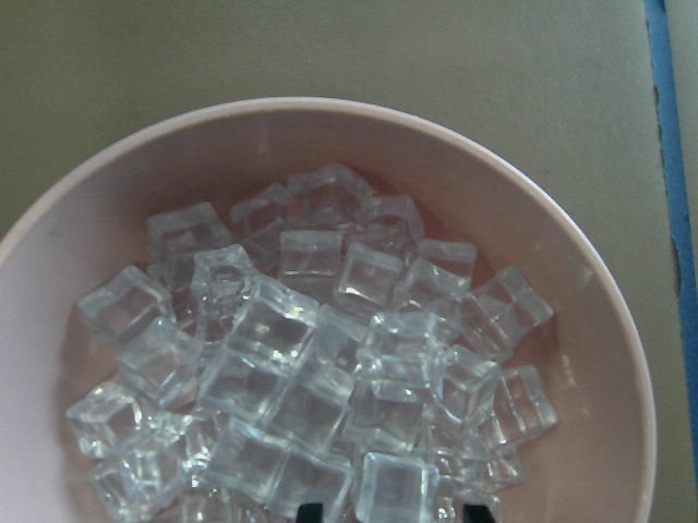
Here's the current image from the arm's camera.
Roughly where is the ice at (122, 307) relative to the camera, in cm? Use x right, y down, z forward for the axes and give x, y, z.
Answer:
(-8.1, 1.7, 17.9)
